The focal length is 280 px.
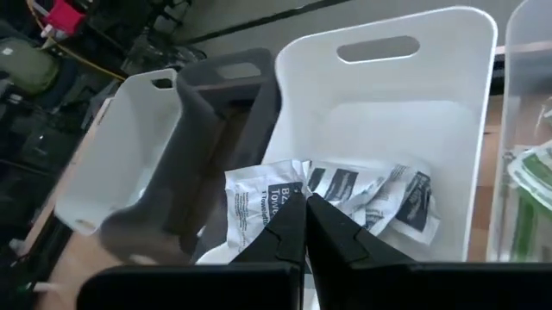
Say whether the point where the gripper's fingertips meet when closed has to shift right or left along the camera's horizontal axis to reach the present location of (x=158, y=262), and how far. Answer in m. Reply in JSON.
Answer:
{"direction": "left", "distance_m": 0.117}

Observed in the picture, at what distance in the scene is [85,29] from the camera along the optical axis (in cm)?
224.7

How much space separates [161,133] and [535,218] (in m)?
0.419

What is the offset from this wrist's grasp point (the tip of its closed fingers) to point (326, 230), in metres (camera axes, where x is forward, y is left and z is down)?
(-0.036, -0.001, 0.001)

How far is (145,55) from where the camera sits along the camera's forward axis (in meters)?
2.316

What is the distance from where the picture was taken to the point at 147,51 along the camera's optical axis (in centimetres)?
230.5

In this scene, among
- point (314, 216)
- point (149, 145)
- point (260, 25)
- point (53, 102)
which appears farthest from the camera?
point (53, 102)

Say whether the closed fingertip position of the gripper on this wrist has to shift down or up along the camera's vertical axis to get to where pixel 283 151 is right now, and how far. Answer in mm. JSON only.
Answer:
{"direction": "up", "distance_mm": 21}

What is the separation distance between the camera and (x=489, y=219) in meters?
0.164

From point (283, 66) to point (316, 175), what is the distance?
91 mm

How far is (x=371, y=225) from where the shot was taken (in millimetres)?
181

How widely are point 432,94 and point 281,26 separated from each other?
6.171 feet

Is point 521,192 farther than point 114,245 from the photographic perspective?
No

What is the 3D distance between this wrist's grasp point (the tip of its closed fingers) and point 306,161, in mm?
139

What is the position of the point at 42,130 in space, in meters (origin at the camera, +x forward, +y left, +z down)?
(2.675, 2.302, -0.244)

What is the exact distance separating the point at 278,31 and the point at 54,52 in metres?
1.976

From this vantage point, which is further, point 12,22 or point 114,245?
point 12,22

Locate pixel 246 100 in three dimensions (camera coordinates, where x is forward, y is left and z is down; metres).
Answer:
(0.320, 0.039, -0.063)

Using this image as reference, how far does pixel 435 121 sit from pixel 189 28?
303.1cm

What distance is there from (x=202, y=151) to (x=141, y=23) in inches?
110.22

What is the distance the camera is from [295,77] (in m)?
0.223

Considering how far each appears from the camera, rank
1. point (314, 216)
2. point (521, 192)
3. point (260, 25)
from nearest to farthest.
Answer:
point (314, 216)
point (521, 192)
point (260, 25)

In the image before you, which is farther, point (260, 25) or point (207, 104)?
point (260, 25)

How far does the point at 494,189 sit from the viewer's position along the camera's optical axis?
0.162 metres

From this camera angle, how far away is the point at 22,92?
7.700 feet

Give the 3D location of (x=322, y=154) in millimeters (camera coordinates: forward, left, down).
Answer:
(245, -36, -1)

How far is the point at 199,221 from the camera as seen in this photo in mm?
302
